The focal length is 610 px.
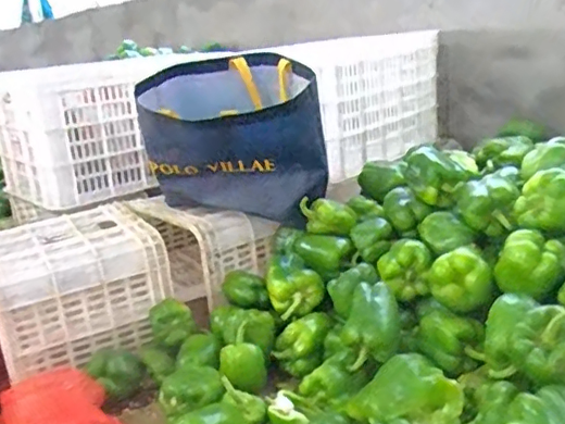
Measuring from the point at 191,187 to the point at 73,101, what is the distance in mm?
351

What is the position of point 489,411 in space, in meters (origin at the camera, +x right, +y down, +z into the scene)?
(0.242, 0.233, 0.720)

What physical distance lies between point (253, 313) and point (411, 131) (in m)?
0.708

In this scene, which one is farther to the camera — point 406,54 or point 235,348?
point 406,54

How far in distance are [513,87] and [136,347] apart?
1.107 metres

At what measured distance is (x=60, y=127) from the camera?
1314 mm

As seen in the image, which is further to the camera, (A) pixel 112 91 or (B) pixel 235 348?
(A) pixel 112 91

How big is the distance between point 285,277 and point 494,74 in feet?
2.944

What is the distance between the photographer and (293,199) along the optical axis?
1.179 m

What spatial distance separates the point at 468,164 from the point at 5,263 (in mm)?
866

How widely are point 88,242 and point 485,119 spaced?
3.556ft

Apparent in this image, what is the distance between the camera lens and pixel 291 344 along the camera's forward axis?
3.309 ft

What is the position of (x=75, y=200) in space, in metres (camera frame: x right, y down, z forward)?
(-0.461, -0.025, 1.359)

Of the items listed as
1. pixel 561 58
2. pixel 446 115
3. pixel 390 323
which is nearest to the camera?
pixel 390 323

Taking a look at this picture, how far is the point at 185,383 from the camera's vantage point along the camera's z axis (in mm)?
883

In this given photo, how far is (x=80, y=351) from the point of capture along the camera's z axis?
1.053m

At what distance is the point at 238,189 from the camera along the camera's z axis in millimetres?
1190

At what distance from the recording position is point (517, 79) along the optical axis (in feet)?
5.037

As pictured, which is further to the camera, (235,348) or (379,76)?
(379,76)

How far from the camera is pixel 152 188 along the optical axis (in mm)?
1445

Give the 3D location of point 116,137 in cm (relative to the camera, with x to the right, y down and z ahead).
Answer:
(-37.5, -16.9, 138.4)

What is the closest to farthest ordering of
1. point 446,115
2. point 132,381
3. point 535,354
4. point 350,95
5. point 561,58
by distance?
point 535,354
point 132,381
point 350,95
point 561,58
point 446,115

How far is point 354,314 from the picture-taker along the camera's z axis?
2.937 feet
